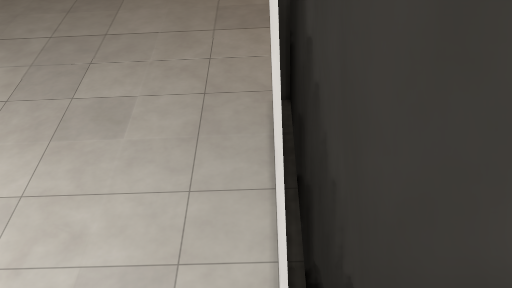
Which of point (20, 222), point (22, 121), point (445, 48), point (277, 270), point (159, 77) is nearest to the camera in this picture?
point (445, 48)

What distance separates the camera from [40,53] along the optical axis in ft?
10.74

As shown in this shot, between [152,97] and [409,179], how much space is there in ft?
8.41

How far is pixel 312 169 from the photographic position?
4.185 ft

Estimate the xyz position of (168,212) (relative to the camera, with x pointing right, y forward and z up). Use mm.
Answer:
(-389, 2103, -305)

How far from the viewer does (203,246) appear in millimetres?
1951

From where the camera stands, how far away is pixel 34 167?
93.63 inches

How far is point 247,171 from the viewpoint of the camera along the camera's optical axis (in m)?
2.27

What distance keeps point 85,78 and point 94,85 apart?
117 millimetres

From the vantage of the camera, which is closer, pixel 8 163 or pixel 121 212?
pixel 121 212

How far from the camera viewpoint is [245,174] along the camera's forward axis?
226.0 centimetres

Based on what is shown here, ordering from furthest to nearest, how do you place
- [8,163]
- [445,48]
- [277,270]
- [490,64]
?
[8,163], [277,270], [445,48], [490,64]

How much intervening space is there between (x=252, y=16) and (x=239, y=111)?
1.18m

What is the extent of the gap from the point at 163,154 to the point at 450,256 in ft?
7.23

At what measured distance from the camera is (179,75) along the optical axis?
2.96m

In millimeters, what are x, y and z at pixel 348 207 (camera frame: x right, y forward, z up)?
(129, 661, -89)

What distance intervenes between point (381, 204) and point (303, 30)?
105.8cm

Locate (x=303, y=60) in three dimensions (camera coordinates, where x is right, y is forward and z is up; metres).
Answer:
(0.149, 1.478, 0.261)

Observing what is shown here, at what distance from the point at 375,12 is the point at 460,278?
0.896 feet

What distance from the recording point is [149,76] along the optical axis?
2973 millimetres

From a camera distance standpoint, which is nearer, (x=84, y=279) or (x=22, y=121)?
(x=84, y=279)

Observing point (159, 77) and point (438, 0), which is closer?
point (438, 0)

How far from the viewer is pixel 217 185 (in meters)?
2.21
